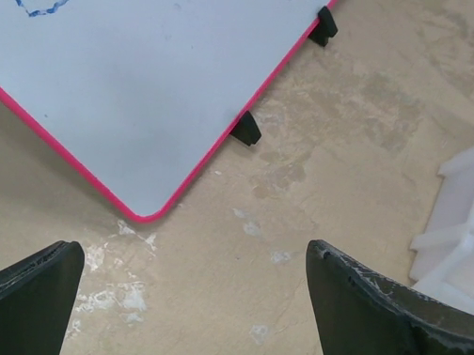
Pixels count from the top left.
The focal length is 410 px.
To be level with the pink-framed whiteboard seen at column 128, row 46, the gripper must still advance 18.3 cm.
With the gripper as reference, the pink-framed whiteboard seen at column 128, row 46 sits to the left.
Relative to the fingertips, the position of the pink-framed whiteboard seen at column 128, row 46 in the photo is higher.
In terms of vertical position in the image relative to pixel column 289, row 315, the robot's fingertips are further up.
